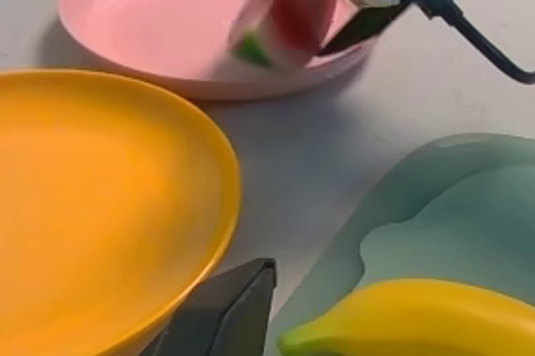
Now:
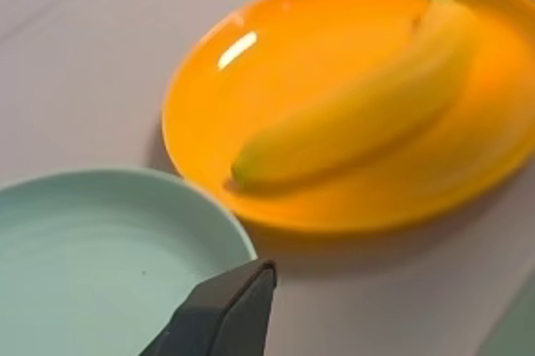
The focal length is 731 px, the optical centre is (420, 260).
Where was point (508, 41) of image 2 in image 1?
[185, 159]
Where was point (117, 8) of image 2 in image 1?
out of view
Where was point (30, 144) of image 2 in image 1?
out of view
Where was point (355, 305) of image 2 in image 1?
out of view
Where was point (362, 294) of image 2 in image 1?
out of view
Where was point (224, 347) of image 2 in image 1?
on the gripper
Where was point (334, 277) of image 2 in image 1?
out of view
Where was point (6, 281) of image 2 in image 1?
out of view
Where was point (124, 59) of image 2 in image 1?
out of view
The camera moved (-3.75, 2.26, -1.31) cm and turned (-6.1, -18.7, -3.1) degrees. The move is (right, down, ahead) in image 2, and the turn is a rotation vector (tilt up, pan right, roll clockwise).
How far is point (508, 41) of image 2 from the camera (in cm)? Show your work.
Same point in image 1: (185, 159)
Lens distortion: small
Corrected for the turn = (185, 159) rotated by (6.1, 18.7, 3.1) degrees = (437, 78)
Parallax in x = 437 - 508 = -71 px
Pixels from centre = 437 - 420 = 17 px
Depth = (focal length * move right - pixels from centre * move ahead) / parallax = (731 * (-3.75) - 17 * (-1.31)) / (-71) = (-2741.25 - (-22.27)) / (-71) = -2718.98 / (-71) = 38.3 cm
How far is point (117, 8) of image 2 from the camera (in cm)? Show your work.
Same point in image 1: out of view, so can't triangulate
Estimated depth ~ 46.1 cm
